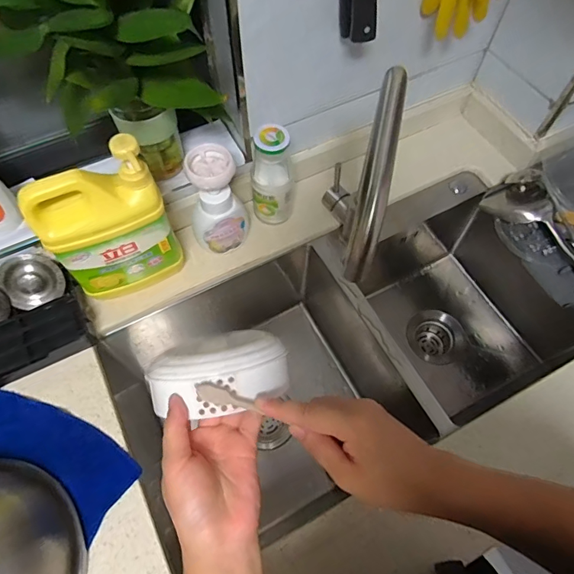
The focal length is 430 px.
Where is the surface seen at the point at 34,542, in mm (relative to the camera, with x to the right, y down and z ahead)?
(-277, 280, 464)

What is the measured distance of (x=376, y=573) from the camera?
48.9 centimetres

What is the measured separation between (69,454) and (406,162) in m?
0.836

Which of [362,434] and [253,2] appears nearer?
[362,434]

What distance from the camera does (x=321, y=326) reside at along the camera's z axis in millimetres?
848

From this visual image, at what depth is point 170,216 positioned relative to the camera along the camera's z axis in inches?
26.54

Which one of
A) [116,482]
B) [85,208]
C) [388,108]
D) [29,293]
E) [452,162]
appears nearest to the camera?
[388,108]

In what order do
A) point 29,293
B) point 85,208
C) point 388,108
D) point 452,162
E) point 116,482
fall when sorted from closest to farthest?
point 388,108, point 85,208, point 116,482, point 29,293, point 452,162

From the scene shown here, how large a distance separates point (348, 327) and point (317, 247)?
141 millimetres

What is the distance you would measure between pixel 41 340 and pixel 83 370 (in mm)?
71

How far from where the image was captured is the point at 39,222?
1.545ft

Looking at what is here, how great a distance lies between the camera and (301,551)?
497 mm

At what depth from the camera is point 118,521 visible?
510mm

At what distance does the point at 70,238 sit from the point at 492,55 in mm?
726

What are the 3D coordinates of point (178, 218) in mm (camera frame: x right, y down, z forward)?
(-172, -109, 673)

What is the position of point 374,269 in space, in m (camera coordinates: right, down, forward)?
(0.217, -0.044, 1.073)

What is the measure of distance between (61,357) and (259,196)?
36.2cm

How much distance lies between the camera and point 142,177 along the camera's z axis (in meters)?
0.487

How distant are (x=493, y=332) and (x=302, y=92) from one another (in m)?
0.605

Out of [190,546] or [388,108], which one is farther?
[388,108]

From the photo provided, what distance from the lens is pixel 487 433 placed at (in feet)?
1.887

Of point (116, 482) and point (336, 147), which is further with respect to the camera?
point (336, 147)

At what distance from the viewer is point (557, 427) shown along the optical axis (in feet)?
1.884
